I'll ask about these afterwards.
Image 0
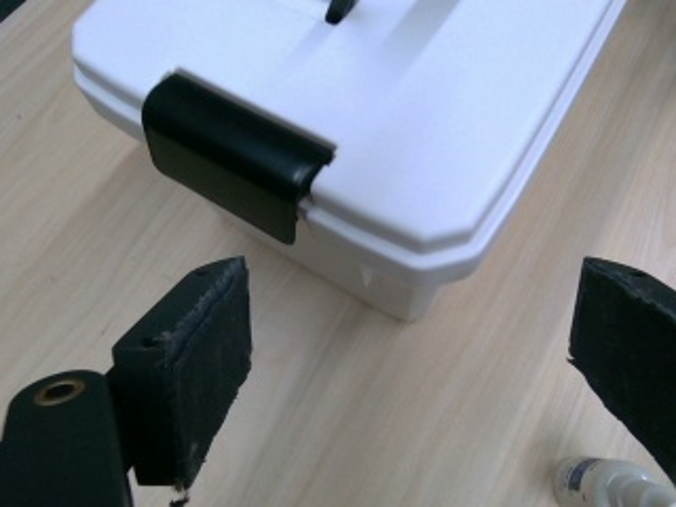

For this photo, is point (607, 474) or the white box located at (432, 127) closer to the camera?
white box located at (432, 127)

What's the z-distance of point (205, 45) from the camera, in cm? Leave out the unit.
17.0

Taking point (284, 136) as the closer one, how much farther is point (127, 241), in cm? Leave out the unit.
15.8

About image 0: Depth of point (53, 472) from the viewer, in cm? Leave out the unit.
5.1

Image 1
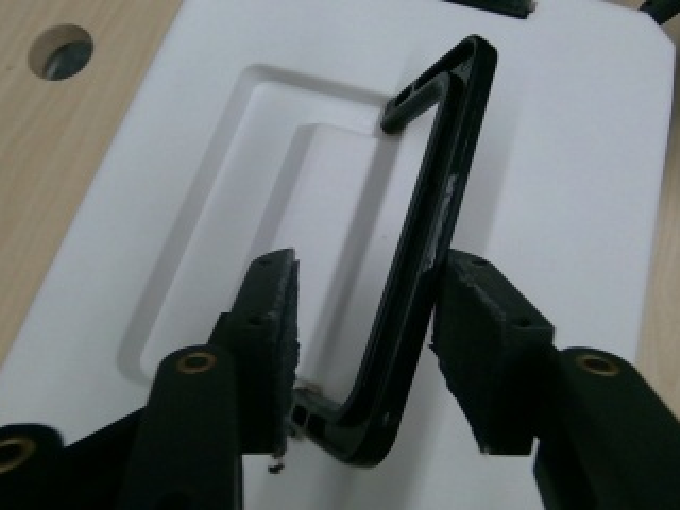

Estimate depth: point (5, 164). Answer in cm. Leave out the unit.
31.1

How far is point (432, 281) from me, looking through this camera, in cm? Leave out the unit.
9.9

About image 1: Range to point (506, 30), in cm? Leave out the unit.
20.1

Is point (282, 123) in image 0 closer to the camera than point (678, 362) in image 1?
yes

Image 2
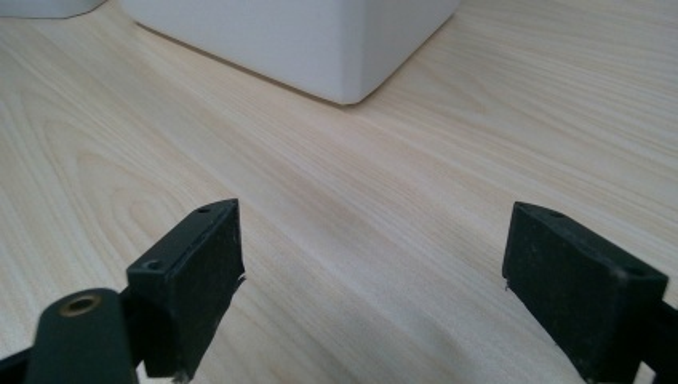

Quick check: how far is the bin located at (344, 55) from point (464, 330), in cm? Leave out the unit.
13.1

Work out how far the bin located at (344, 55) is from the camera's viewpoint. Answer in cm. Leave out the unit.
16.8

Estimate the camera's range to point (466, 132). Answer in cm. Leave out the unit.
18.5

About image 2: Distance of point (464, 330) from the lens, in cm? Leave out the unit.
12.2

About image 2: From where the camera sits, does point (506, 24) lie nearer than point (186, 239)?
no

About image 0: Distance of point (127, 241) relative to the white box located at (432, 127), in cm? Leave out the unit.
23.5

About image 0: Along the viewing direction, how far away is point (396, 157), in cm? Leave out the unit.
14.5

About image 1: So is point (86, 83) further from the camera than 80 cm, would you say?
no

